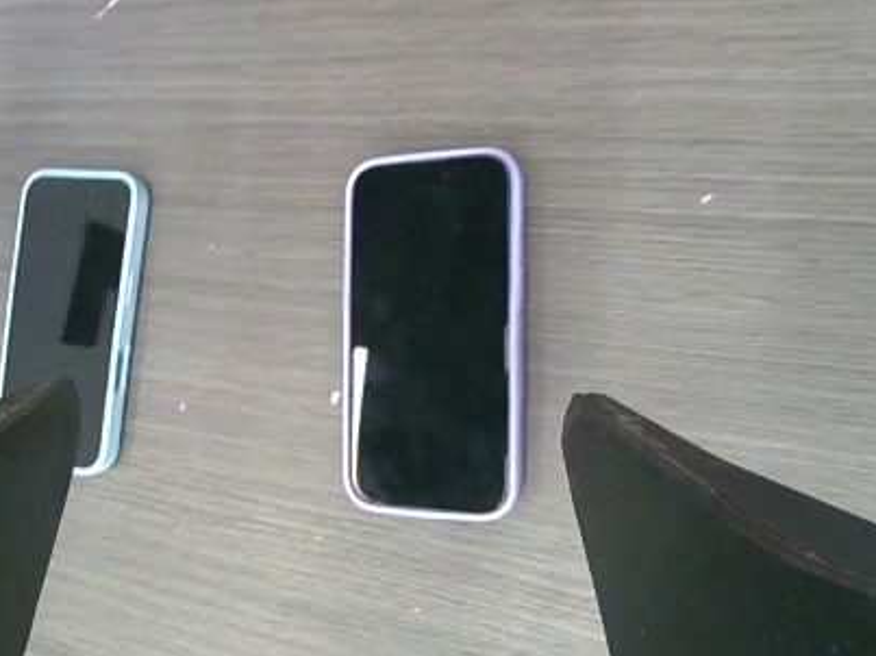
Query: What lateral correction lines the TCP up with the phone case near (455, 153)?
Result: Right 0.053 meters
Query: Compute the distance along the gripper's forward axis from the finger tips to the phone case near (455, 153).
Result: 0.194 meters
